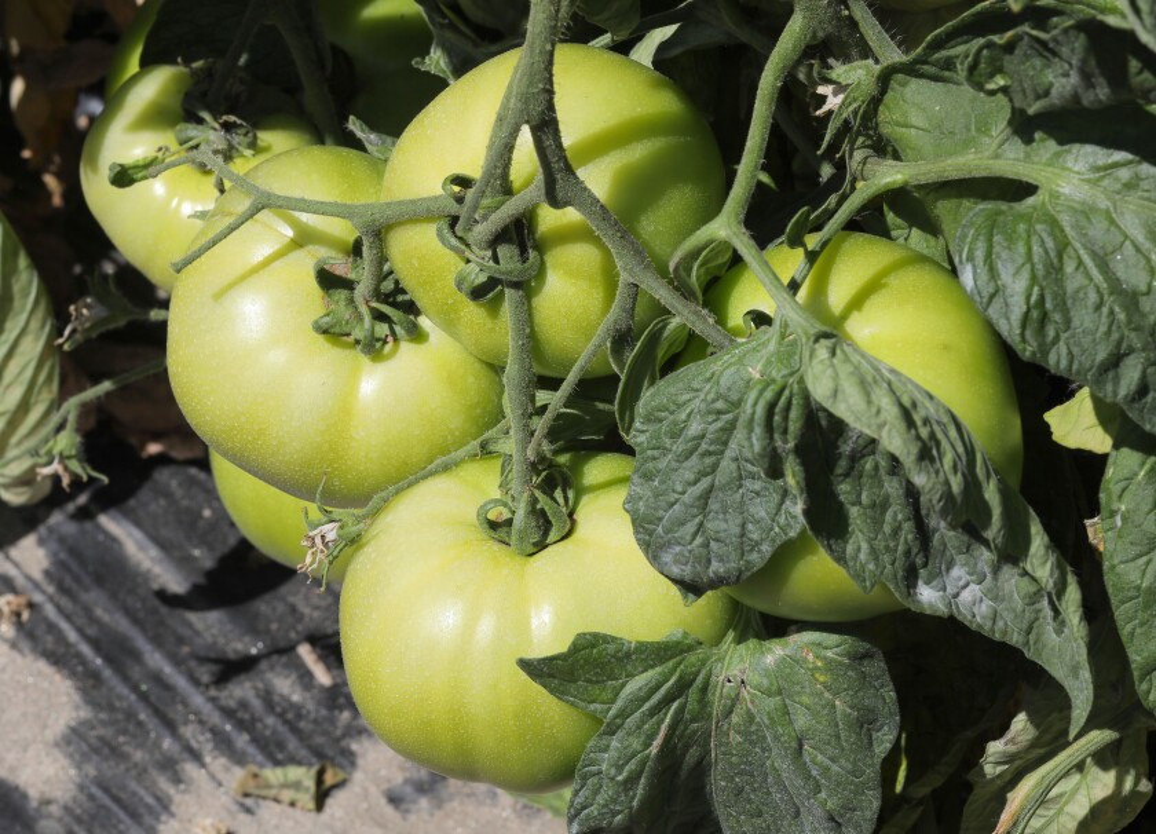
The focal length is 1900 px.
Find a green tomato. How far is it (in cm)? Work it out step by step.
Pixel: (494, 619)
Opposite edges: (354, 697), (640, 551)
Apparent size = sqrt((640 - 354)^2 + (697 - 551)^2) = 321 px
True size: about 7.0 cm
Distance = focal length * true size / apparent size = 1900 * 7.0 / 321 = 41.4 cm
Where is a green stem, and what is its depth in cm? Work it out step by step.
Pixel: (313, 205)
Opposite edges: (180, 258), (456, 208)
Apparent size = sqrt((456 - 180)^2 + (258 - 208)^2) = 280 px
True size: about 5.8 cm
Distance = focal length * true size / apparent size = 1900 * 5.8 / 280 = 39.4 cm
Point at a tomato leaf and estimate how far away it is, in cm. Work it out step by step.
Pixel: (930, 515)
Opposite edges: (804, 353), (1090, 705)
Apparent size = sqrt((1090 - 804)^2 + (705 - 353)^2) = 454 px
True size: about 8.6 cm
Distance = focal length * true size / apparent size = 1900 * 8.6 / 454 = 36.0 cm
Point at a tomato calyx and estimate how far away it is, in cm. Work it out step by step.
Pixel: (202, 130)
Opposite edges: (119, 187), (260, 88)
Apparent size = sqrt((260 - 119)^2 + (187 - 88)^2) = 172 px
True size: about 4.4 cm
Distance = focal length * true size / apparent size = 1900 * 4.4 / 172 = 48.6 cm
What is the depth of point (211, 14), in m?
0.505
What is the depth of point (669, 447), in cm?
36.9
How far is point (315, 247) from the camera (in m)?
0.435
